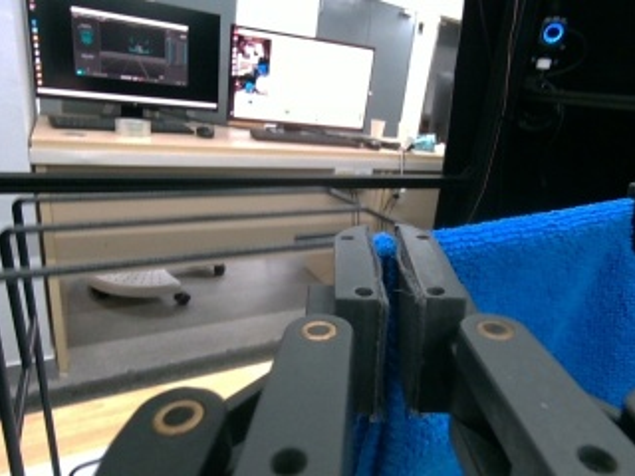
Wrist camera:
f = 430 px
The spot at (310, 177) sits 120.6 cm from the camera.
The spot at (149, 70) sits 157.4 cm from the camera.
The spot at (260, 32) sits 165.2 cm from the camera.
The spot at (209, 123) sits 176.6 cm from the camera.
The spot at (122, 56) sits 151.7 cm from the camera.
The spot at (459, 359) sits 6.9 cm from the camera.
